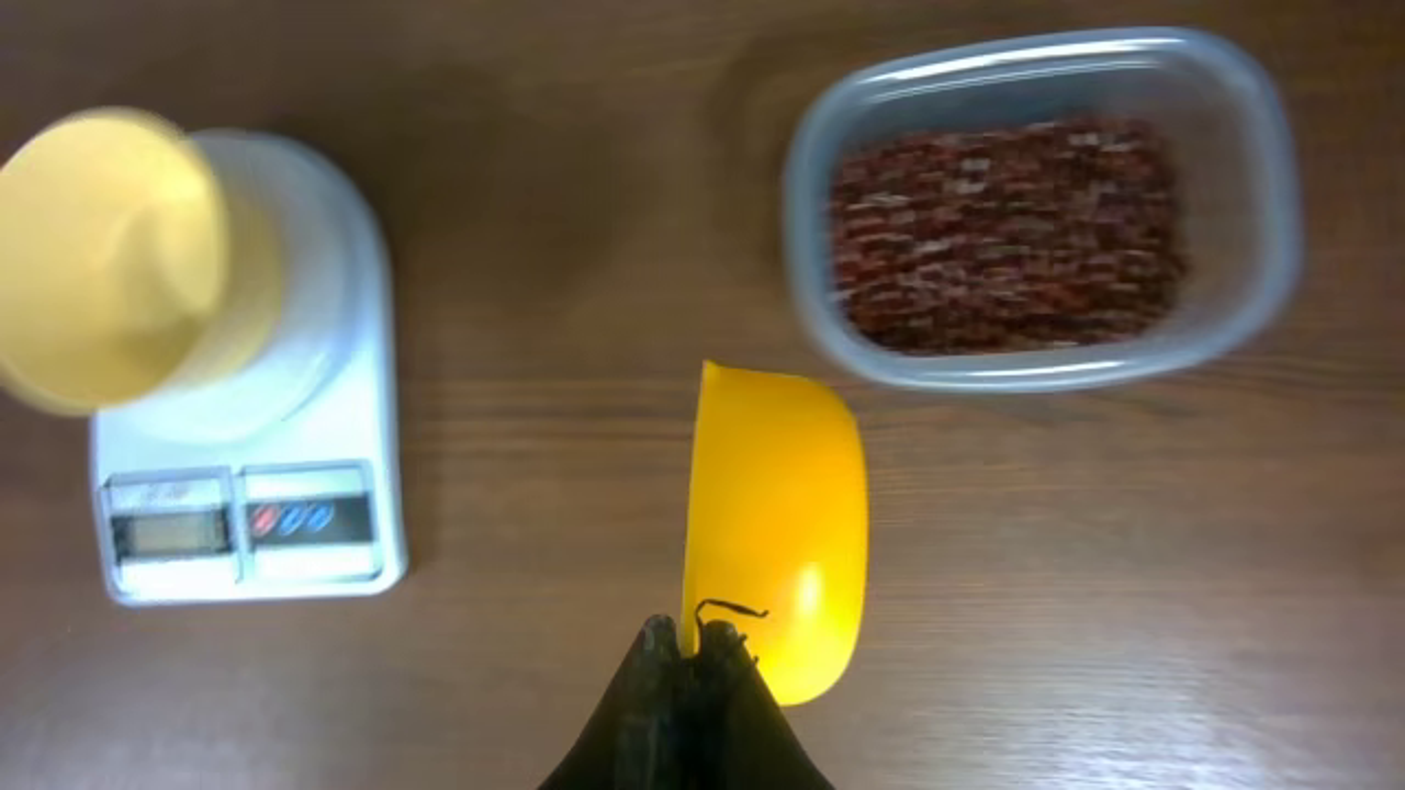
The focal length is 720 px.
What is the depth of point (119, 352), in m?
0.318
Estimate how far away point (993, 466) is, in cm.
31.0
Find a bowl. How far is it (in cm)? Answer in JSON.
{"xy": [1173, 77], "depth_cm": 24.8}
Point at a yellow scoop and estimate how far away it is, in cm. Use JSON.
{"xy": [778, 503], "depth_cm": 11.0}
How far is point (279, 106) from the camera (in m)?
0.371
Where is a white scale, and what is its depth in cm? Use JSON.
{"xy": [246, 468], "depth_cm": 33.5}
